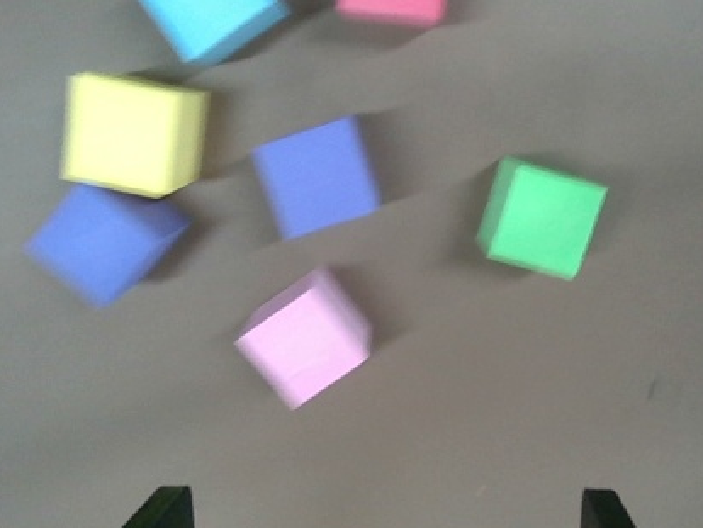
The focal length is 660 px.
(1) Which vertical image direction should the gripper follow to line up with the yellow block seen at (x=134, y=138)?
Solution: up
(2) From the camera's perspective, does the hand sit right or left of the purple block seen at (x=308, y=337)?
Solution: right
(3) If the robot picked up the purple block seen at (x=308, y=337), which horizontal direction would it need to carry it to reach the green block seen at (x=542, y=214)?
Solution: right
